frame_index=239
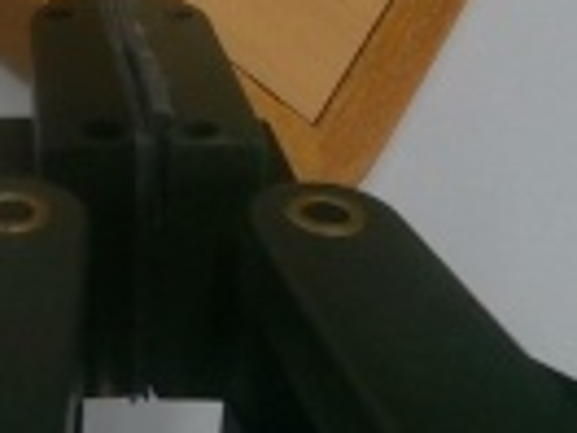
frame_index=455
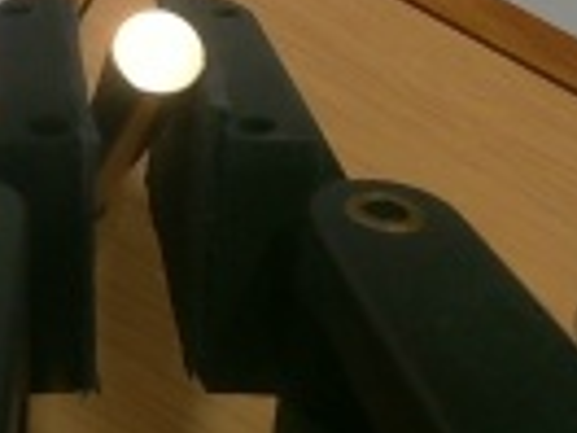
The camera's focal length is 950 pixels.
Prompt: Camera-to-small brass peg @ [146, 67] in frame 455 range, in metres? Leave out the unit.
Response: 0.088

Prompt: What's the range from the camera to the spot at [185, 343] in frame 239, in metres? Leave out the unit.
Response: 0.087

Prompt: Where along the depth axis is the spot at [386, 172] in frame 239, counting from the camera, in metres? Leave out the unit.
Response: 0.136

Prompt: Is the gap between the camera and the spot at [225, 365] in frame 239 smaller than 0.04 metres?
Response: no

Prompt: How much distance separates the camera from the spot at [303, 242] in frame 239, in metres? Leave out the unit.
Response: 0.075

